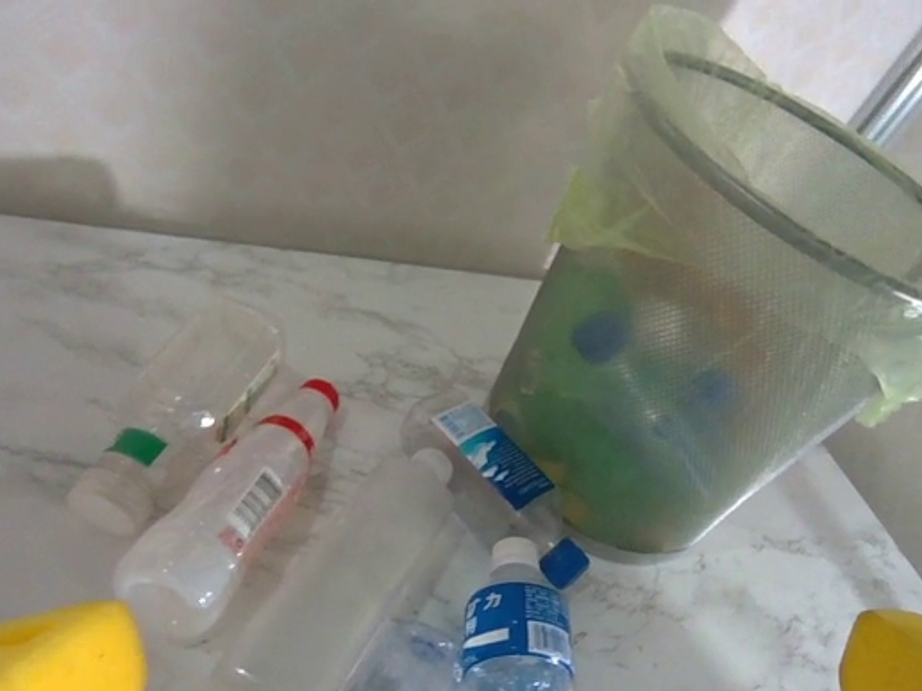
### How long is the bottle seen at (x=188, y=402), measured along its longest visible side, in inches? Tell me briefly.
The maximum extent of the bottle seen at (x=188, y=402) is roughly 6.6 inches.

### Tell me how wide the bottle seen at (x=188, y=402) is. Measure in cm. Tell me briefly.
The breadth of the bottle seen at (x=188, y=402) is about 6.1 centimetres.

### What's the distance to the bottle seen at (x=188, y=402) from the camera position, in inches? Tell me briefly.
Measured from the camera, the bottle seen at (x=188, y=402) is 16.3 inches away.

